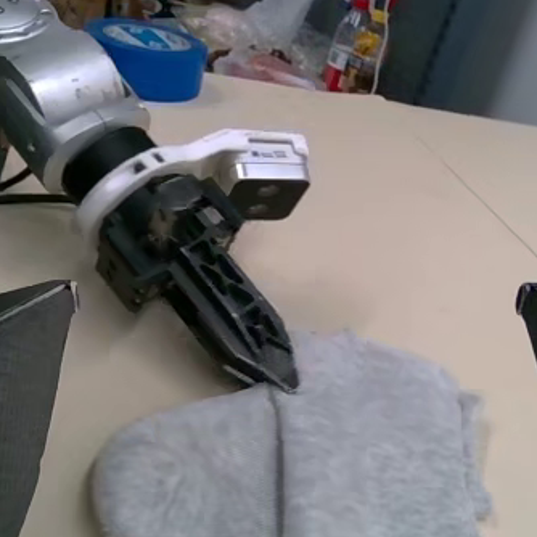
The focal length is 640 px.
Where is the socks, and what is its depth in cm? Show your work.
Pixel: (344, 500)
Endpoints: (92, 487), (484, 487)
Apparent size = 484 − 92 = 392 px
Real size ≈ 14.8 cm
Depth = focal length × real size ÷ apparent size = 640 × 14.8 ÷ 392 = 24.2 cm
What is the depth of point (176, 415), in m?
0.236
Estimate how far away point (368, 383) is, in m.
0.273
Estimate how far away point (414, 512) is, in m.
0.229
